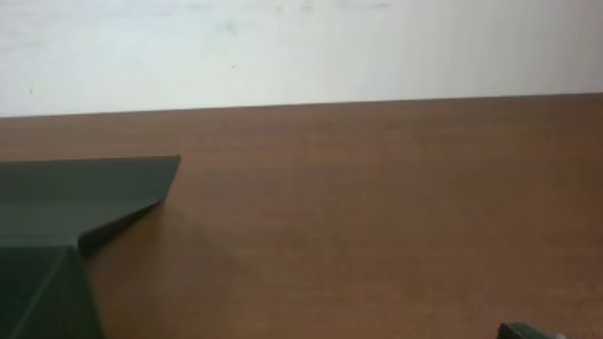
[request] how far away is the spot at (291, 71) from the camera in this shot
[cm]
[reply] 62.2 cm
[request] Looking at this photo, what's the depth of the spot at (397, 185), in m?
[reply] 0.482 m
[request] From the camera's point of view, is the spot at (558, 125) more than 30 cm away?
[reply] Yes
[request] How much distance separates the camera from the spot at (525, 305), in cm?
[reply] 35.8 cm
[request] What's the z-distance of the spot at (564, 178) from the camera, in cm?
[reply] 48.5 cm
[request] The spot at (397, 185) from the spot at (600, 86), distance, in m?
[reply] 0.326 m
